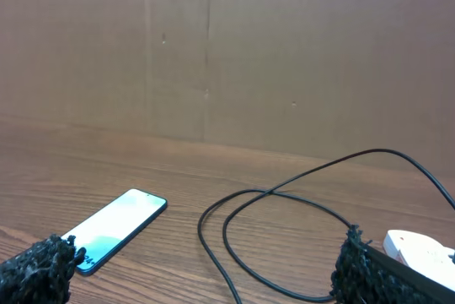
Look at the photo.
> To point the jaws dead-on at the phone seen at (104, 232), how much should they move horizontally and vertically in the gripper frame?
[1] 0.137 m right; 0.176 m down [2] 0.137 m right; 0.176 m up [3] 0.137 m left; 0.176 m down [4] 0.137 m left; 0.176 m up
3
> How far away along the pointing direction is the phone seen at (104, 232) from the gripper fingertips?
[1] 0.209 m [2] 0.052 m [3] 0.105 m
1
